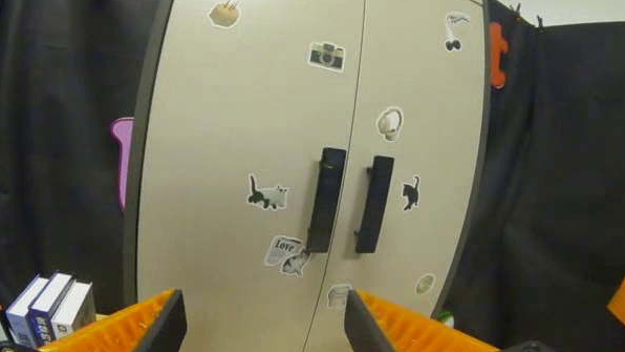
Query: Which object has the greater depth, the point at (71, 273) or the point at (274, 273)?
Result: the point at (71, 273)
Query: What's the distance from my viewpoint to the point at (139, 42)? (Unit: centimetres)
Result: 58.1 cm
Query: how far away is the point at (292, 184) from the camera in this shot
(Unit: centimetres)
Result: 40.7 cm
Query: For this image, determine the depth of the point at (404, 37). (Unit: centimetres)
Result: 43.0 cm
